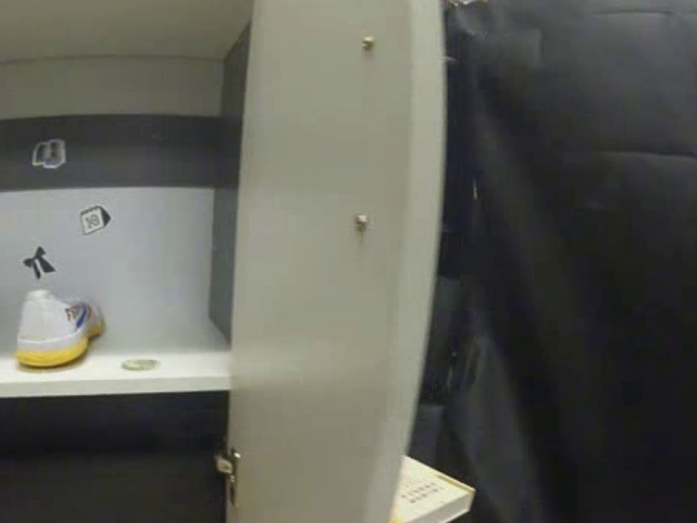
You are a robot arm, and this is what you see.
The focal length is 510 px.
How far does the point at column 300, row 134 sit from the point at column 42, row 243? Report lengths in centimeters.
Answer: 47.3
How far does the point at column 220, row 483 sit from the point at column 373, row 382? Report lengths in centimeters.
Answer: 43.3
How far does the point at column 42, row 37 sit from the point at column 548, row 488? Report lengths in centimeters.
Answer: 119.1
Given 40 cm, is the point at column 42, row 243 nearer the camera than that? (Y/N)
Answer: N
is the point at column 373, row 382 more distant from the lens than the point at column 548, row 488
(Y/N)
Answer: N
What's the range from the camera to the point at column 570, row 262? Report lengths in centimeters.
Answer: 87.9
